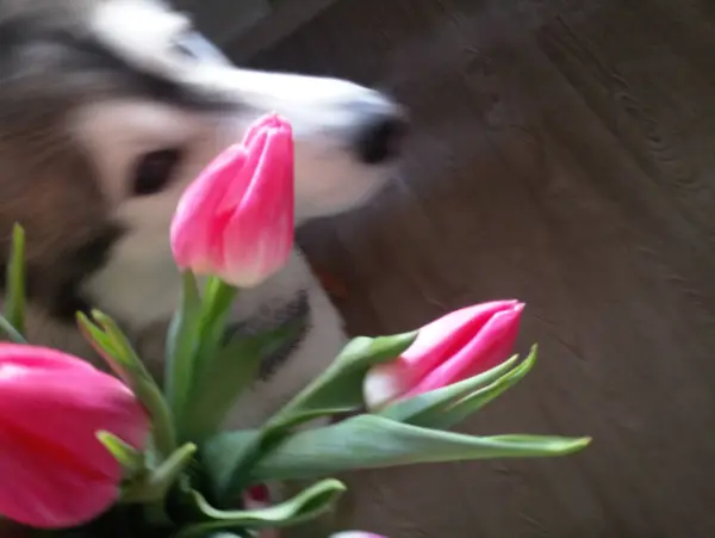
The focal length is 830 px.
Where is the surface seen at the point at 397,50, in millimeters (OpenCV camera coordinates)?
(73, -400, 1521)

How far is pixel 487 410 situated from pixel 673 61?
715 millimetres

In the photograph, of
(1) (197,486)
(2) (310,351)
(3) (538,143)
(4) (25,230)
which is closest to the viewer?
(1) (197,486)

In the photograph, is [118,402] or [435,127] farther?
[435,127]

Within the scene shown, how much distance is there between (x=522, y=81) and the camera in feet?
4.79

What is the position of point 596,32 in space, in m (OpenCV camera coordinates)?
(0.43, -0.42, 1.49)

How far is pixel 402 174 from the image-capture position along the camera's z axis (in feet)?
4.61

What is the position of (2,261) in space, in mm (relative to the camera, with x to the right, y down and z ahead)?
(-287, -6, 672)

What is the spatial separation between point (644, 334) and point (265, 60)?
0.81m

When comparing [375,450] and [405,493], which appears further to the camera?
[405,493]

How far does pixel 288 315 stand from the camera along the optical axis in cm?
90

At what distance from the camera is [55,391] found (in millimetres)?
312

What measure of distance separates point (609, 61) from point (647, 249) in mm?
366

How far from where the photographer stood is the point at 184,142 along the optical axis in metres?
0.71

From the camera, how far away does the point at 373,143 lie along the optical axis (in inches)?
30.4

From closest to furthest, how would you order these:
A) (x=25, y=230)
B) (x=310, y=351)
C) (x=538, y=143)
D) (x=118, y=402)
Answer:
(x=118, y=402)
(x=25, y=230)
(x=310, y=351)
(x=538, y=143)

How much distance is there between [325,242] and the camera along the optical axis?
1.36m

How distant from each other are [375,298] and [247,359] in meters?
0.87

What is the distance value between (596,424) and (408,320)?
32 centimetres

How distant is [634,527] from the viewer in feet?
3.74

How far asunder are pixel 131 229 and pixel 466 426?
25.1 inches

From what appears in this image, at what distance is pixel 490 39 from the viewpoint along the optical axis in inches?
59.2
